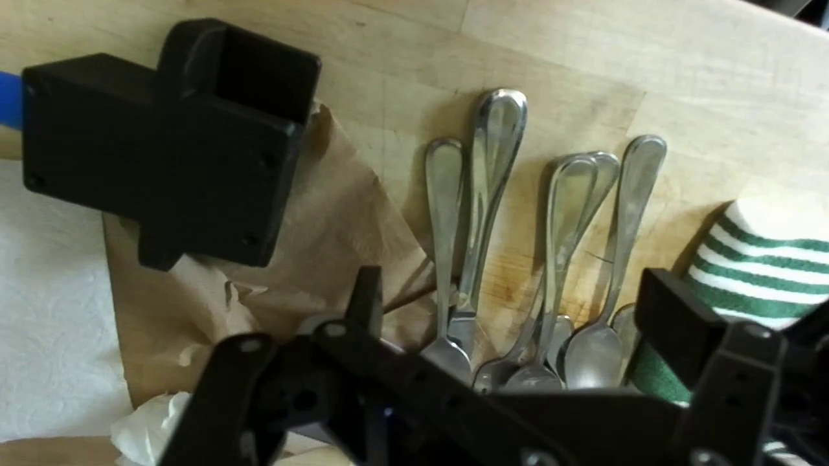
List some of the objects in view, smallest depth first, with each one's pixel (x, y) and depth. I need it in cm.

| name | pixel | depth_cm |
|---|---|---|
| metal spoon | [499, 121] | 21.3 |
| metal spoon | [443, 162] | 22.2 |
| metal spoon | [572, 184] | 23.0 |
| metal spoon | [607, 164] | 23.0 |
| brown paper | [339, 219] | 23.2 |
| green striped sock | [761, 263] | 24.3 |
| white paper towel | [61, 369] | 25.1 |
| crumpled white tissue | [141, 437] | 25.1 |
| metal spoon | [593, 358] | 28.5 |
| metal spoon | [492, 375] | 28.8 |

